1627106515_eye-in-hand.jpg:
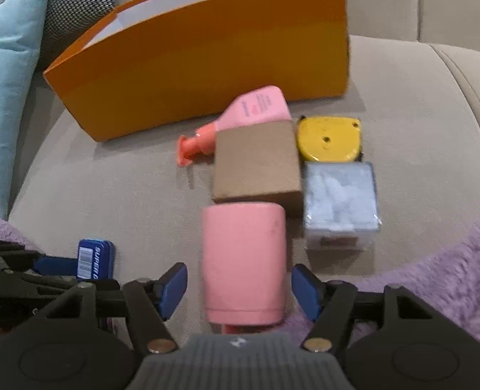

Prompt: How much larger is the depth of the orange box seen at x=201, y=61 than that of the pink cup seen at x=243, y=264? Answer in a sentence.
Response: From the camera, the orange box seen at x=201, y=61 is more distant than the pink cup seen at x=243, y=264 by 8.2 centimetres.

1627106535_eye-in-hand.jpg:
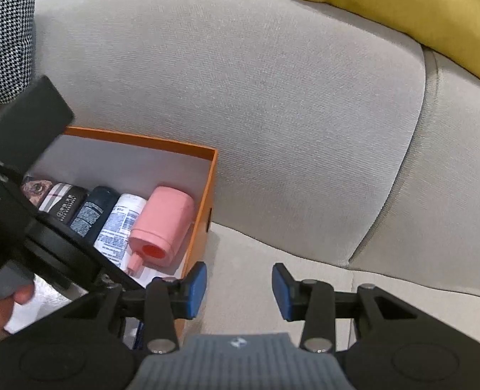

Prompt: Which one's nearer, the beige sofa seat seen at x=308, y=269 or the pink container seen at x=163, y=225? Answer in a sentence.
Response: Of the pink container seen at x=163, y=225 and the beige sofa seat seen at x=308, y=269, the one nearer the lens is the pink container.

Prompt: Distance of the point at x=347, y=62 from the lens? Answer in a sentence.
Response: From the viewpoint of this photo, the point at x=347, y=62 is 23.4 centimetres away.

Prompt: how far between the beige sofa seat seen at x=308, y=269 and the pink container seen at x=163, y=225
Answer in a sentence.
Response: A string stretched from the beige sofa seat seen at x=308, y=269 to the pink container seen at x=163, y=225 would measure 19.3 centimetres.

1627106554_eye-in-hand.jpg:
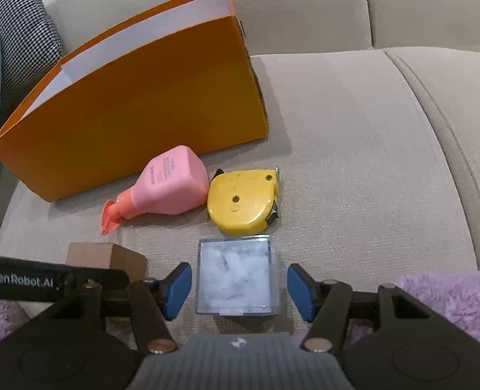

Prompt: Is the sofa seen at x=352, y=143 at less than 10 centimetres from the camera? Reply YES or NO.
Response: NO.

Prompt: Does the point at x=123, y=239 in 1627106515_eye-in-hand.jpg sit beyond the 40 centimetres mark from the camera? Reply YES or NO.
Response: NO.

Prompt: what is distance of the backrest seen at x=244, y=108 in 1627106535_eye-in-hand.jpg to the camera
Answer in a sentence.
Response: The distance from the camera to the backrest seen at x=244, y=108 in 1627106535_eye-in-hand.jpg is 26.8 centimetres.

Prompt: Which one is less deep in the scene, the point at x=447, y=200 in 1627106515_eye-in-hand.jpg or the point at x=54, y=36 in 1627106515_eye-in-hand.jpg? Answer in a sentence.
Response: Of the point at x=447, y=200 in 1627106515_eye-in-hand.jpg and the point at x=54, y=36 in 1627106515_eye-in-hand.jpg, the shallower in depth is the point at x=447, y=200 in 1627106515_eye-in-hand.jpg.

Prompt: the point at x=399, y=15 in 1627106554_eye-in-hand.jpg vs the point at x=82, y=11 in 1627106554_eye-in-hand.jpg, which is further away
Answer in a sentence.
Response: Of the point at x=399, y=15 in 1627106554_eye-in-hand.jpg and the point at x=82, y=11 in 1627106554_eye-in-hand.jpg, the one farther from the camera is the point at x=82, y=11 in 1627106554_eye-in-hand.jpg.

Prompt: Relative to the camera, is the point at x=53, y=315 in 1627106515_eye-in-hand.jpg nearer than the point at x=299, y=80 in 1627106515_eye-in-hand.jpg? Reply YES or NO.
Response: YES.

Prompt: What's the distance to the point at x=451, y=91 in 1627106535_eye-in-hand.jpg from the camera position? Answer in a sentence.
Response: From the lens, the point at x=451, y=91 in 1627106535_eye-in-hand.jpg is about 22.0 centimetres away.

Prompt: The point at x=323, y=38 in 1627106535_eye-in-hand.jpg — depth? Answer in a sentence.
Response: Along the camera's viewing axis, the point at x=323, y=38 in 1627106535_eye-in-hand.jpg is 23.1 centimetres out.

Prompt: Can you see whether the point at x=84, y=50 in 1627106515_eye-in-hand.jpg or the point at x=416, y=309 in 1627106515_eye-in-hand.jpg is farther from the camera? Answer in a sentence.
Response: In terms of distance to the camera, between the point at x=84, y=50 in 1627106515_eye-in-hand.jpg and the point at x=416, y=309 in 1627106515_eye-in-hand.jpg the larger belongs to the point at x=84, y=50 in 1627106515_eye-in-hand.jpg.

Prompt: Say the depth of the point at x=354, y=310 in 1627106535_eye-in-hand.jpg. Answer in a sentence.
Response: Measured from the camera, the point at x=354, y=310 in 1627106535_eye-in-hand.jpg is 8.3 centimetres away.

